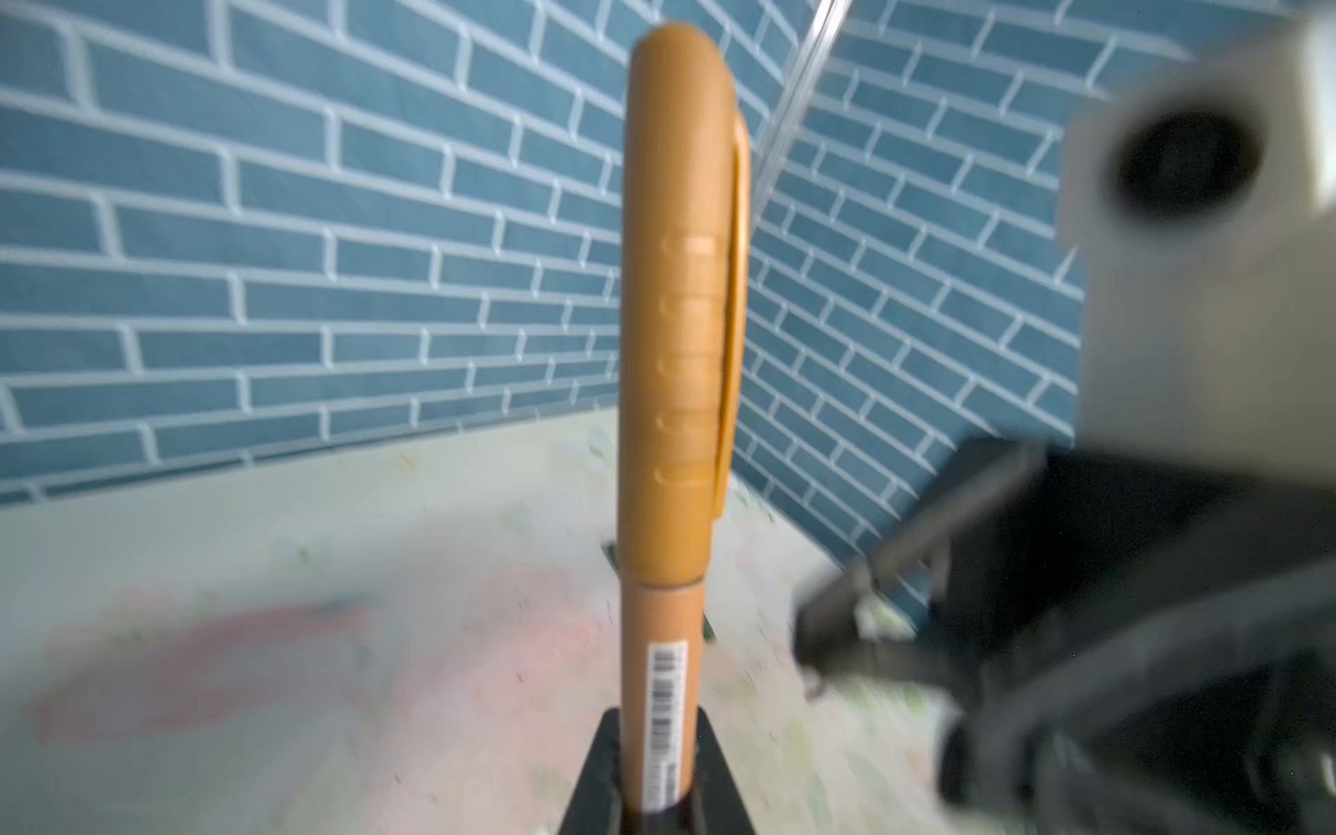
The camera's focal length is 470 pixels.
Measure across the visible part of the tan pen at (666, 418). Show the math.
Actual size: about 1.5 cm
Edge pixels: (619, 418), (735, 420)
Size in the image = sqrt((735 - 619)^2 + (420 - 418)^2) = 116 px
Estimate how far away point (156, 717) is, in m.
0.279
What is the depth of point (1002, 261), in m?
0.572
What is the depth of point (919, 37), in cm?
57.9
